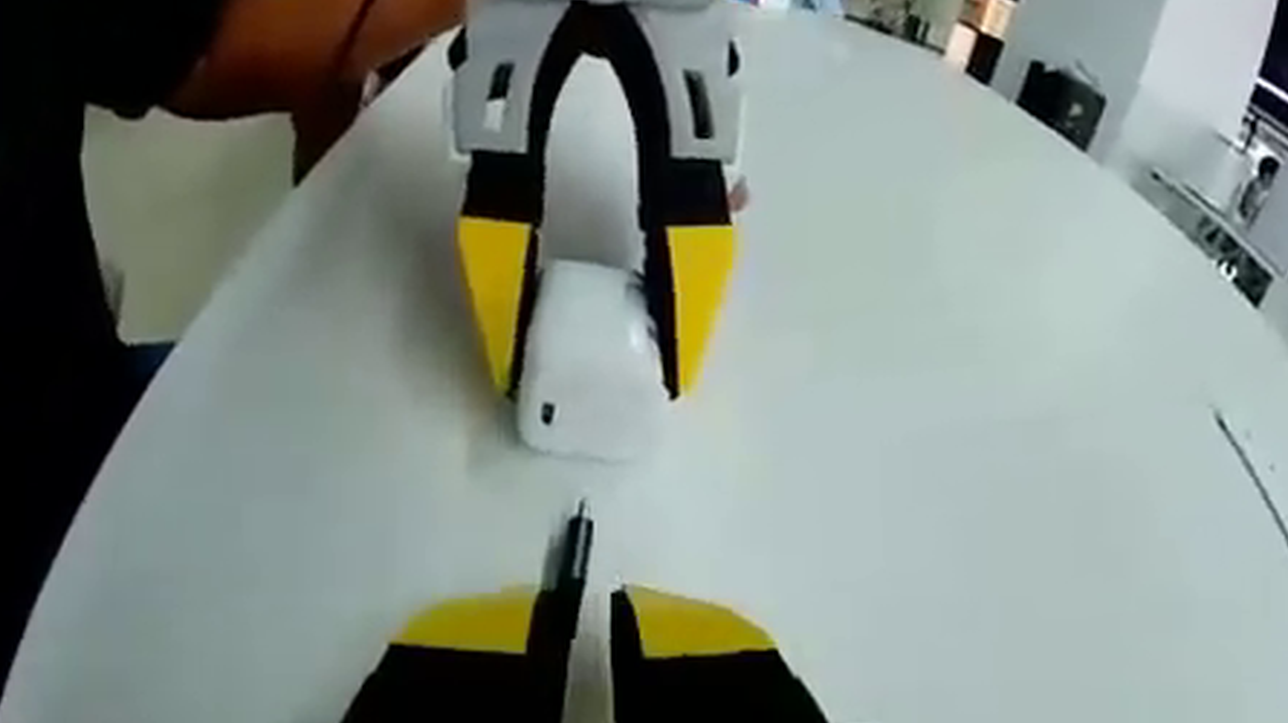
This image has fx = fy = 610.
**Question:** Please tell me how long the adapter is. (Unit: millimeters) Tell me briefly.
**Answer:** I'd guess 56 mm.

**Question:** Need depth of the adapter from the camera. (Unit: millimeters) Tell me briefly.
**Answer:** Looks like 161 mm.

**Question:** Check whether the width of the adapter is under 20 mm.
**Answer:** no

